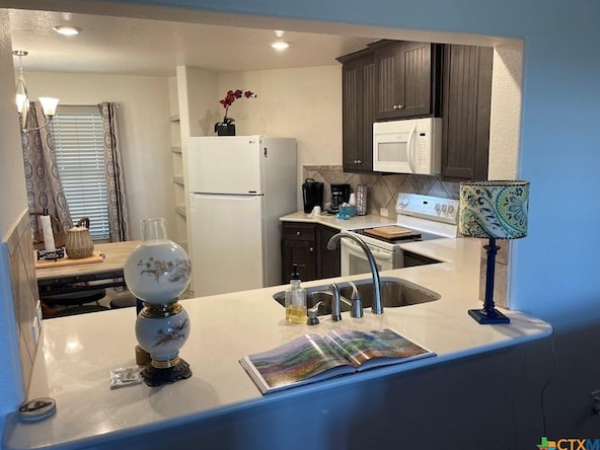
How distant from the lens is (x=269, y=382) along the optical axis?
1291 mm

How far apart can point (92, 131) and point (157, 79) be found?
931 millimetres

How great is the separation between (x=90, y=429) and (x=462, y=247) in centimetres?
236

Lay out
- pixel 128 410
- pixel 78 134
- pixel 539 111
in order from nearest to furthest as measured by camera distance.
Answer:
pixel 128 410, pixel 539 111, pixel 78 134

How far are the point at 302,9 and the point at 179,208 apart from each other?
4.39m

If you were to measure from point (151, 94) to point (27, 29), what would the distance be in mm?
2246

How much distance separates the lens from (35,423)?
1.15 m

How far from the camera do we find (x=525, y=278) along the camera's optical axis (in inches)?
71.8

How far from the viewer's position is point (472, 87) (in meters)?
2.66

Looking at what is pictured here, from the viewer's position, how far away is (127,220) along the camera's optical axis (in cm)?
534

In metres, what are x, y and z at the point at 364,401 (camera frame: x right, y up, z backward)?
(0.23, -0.62, -1.64)

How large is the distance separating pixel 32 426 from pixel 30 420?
0.07 ft

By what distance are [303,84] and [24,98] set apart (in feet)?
7.94

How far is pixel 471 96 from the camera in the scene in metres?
2.68

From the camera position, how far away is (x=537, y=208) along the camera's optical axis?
70.6 inches

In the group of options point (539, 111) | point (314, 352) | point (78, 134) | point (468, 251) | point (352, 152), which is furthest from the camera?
point (78, 134)

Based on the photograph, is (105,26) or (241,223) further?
(241,223)

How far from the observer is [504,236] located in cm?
157

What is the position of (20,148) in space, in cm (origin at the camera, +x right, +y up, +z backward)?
(-97, 27, -164)

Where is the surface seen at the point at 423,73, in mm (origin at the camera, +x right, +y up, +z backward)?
(799, 983, -3032)

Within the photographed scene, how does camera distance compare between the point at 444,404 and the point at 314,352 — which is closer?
the point at 314,352

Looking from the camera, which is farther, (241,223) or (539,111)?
(241,223)

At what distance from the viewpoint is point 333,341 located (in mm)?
1547
